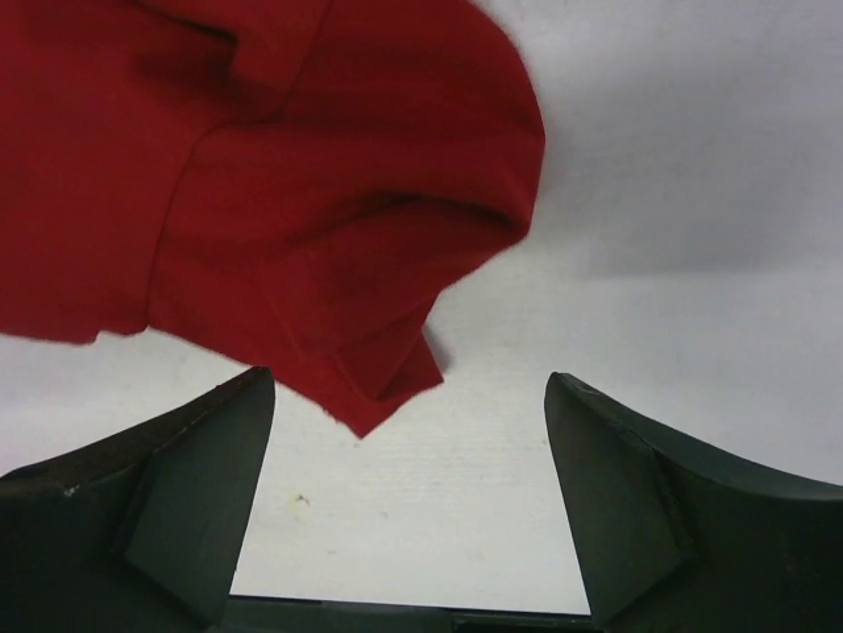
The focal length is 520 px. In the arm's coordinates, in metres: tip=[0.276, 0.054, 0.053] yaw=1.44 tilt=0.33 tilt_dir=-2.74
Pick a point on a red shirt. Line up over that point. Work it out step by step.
Red shirt: at (290, 185)
Where the gripper would land: (430, 301)
Error right in the image ≈ -0.048 m
Error up in the image ≈ 0.039 m
Image right, in the arm's axes = (cos(yaw), sin(yaw)) = (cos(1.44), sin(1.44)) = (0.130, 0.991)
Image up, in the arm's axes = (-sin(yaw), cos(yaw)) = (-0.991, 0.130)
Move = error right · image right + error up · image up = -0.048 · (0.130, 0.991) + 0.039 · (-0.991, 0.130) = (-0.045, -0.042) m
Goal = tip + move = (0.276, 0.054) + (-0.045, -0.042) = (0.231, 0.012) m
Length of the move = √((-0.045)² + (-0.042)²) = 0.062 m
Lined up before moving (within 0.02 m)? 0.062 ≥ 0.02, so no
